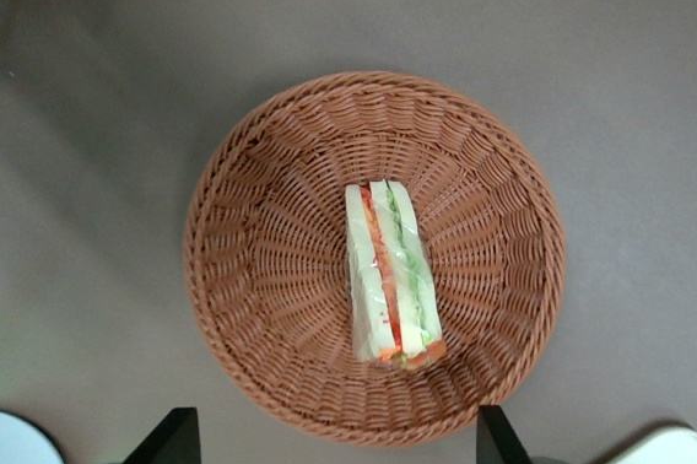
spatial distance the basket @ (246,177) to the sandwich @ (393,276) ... 0.15 m
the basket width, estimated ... 0.29 m
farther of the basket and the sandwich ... the basket
